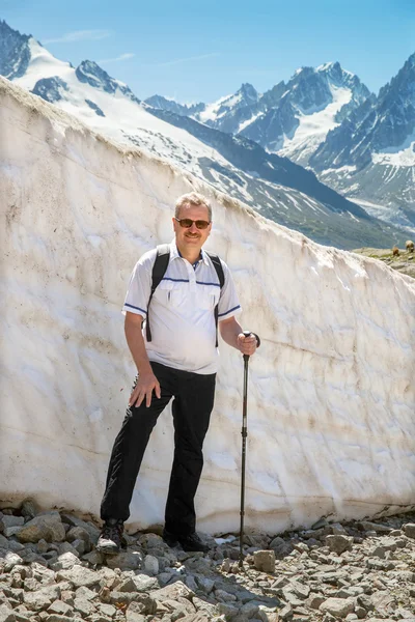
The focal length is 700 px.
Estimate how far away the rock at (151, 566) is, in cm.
672.3
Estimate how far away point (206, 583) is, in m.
6.717
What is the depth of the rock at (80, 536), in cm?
695.7
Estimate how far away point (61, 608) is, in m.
5.520
